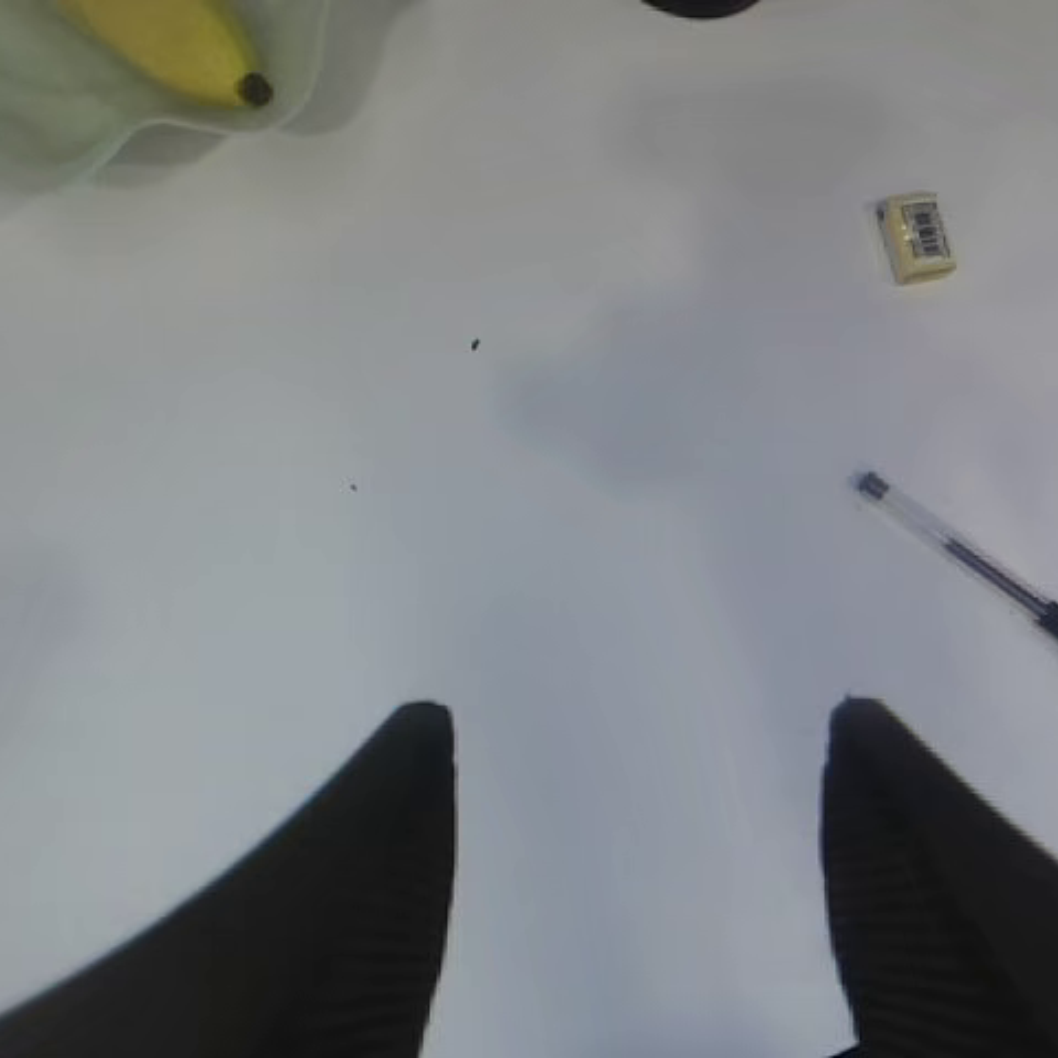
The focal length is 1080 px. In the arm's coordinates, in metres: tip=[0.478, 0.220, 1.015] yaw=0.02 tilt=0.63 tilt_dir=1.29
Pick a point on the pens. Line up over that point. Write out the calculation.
Pens: pixel (1021, 596)
Where the gripper would land: (468, 754)
Offset right in the picture ≈ 0.202 m
Offset up in the picture ≈ 0.059 m
Picture right, in the arm's axes = (cos(yaw), sin(yaw)) = (cos(0.02), sin(0.02)) = (1.000, 0.020)
Picture up, in the arm's axes = (-sin(yaw), cos(yaw)) = (-0.020, 1.000)
Move = offset right × picture right + offset up × picture up = 0.202 × (1.000, 0.020) + 0.059 × (-0.020, 1.000) = (0.201, 0.063) m
Target = tip + move = (0.478, 0.220) + (0.201, 0.063) = (0.679, 0.283) m
Length of the move = √(0.201² + 0.063²) = 0.211 m
Lined up before the move (within 0.02 m)? 0.211 ≥ 0.02, so no
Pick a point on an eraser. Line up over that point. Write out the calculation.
Eraser: pixel (915, 239)
Where the gripper would land: (468, 754)
Offset right in the picture ≈ 0.162 m
Offset up in the picture ≈ 0.195 m
Picture right, in the arm's axes = (cos(yaw), sin(yaw)) = (cos(0.02), sin(0.02)) = (1.000, 0.020)
Picture up, in the arm's axes = (-sin(yaw), cos(yaw)) = (-0.020, 1.000)
Move = offset right × picture right + offset up × picture up = 0.162 × (1.000, 0.020) + 0.195 × (-0.020, 1.000) = (0.158, 0.198) m
Target = tip + move = (0.478, 0.220) + (0.158, 0.198) = (0.636, 0.418) m
Length of the move = √(0.158² + 0.198²) = 0.253 m
Lined up before the move (within 0.02 m)? 0.253 ≥ 0.02, so no
